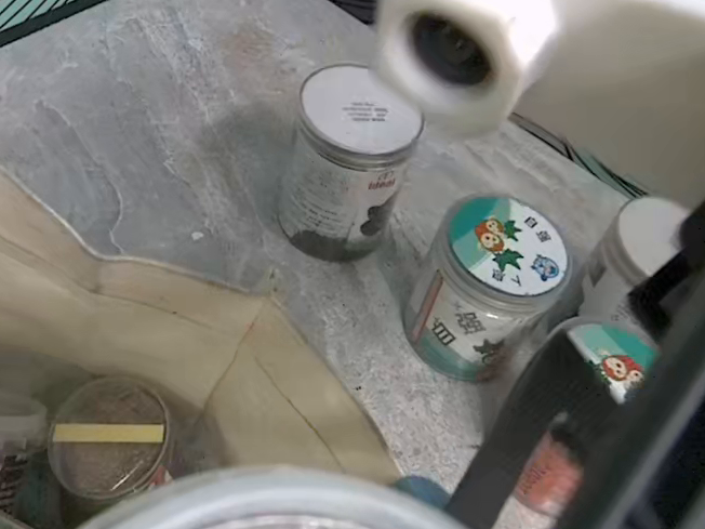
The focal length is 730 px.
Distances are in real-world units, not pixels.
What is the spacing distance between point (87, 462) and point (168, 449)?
0.115ft

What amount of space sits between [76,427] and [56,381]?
23 mm

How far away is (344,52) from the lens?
70.9 centimetres

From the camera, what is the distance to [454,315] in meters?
0.465

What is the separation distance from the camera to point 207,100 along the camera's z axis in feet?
2.051

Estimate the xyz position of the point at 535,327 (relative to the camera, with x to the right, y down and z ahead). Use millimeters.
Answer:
(123, 42, 509)

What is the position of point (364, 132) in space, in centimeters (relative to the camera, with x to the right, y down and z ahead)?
(0.6, -7.9, 48.6)

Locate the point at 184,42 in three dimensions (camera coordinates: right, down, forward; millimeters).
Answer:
(-156, -187, 666)

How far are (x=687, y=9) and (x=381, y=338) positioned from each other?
39.9 centimetres

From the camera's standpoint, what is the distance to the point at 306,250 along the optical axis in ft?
1.779

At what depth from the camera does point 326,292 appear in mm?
523

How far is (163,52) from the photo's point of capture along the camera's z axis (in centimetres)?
65.0

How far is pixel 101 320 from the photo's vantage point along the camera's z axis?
0.870 feet

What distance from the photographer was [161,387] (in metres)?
0.310

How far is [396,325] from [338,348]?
0.049 meters

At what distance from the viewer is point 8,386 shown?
0.310 m
